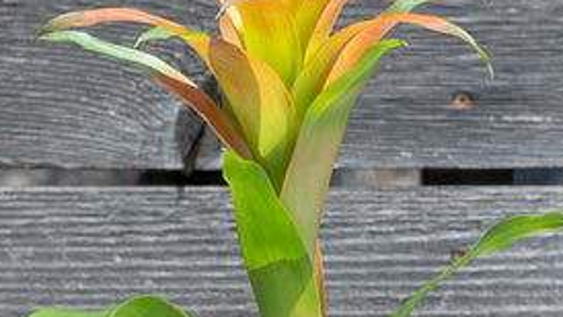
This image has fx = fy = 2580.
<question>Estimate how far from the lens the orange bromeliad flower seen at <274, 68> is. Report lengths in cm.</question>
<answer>Approximately 116 centimeters.</answer>
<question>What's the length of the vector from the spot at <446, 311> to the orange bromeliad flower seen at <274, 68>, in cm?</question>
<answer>Approximately 43 centimeters.</answer>
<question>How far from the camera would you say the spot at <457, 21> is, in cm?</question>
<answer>Approximately 156 centimeters.</answer>
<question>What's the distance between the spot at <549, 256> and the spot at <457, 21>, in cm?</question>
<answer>Approximately 15 centimeters.</answer>
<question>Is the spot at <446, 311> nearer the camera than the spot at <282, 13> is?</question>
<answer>No.</answer>
